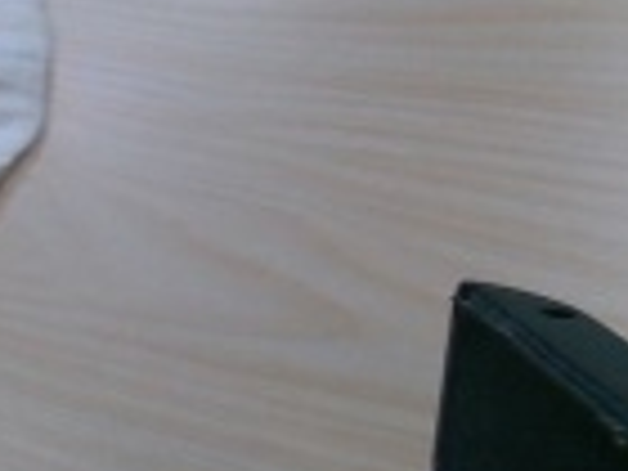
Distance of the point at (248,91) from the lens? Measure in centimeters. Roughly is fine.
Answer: 26
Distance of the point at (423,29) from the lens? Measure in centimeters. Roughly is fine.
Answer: 28
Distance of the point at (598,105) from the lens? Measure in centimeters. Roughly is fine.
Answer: 25
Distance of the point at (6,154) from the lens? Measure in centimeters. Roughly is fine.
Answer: 24
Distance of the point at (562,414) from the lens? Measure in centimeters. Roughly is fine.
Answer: 9
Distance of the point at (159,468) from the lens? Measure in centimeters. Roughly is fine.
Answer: 17
